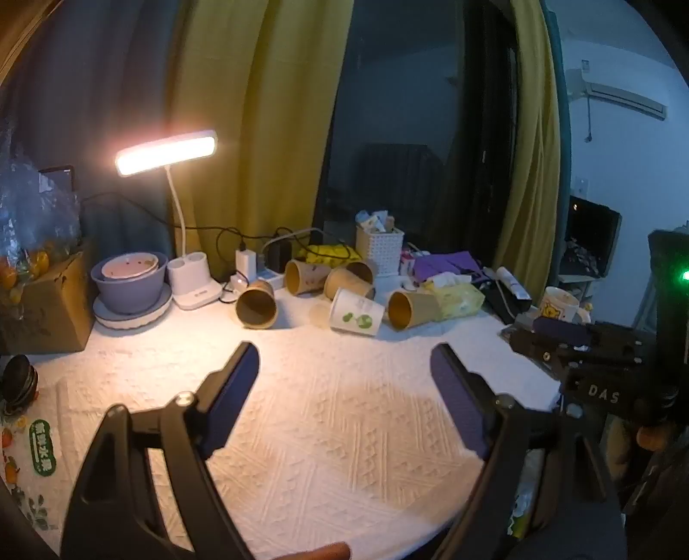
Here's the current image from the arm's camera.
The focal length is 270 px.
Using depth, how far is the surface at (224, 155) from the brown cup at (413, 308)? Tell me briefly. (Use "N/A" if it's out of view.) 455mm or so.
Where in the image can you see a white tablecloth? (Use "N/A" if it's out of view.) (336, 413)
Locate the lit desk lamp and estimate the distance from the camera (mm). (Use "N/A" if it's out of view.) (166, 153), 271mm
